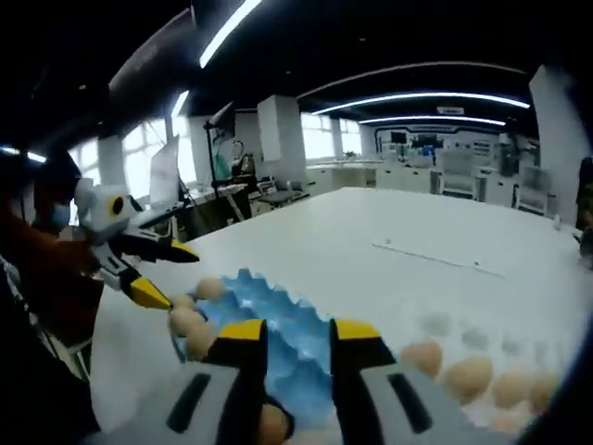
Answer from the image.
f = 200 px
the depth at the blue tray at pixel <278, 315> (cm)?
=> 21.3 centimetres.
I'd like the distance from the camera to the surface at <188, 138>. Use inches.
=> 143.3 inches.
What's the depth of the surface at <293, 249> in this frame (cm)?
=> 42.2 centimetres.
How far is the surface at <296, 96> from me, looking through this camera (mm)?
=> 3993 millimetres.
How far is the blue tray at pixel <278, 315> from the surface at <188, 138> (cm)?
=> 481.4 centimetres.
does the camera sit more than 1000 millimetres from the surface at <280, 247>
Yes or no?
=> No.
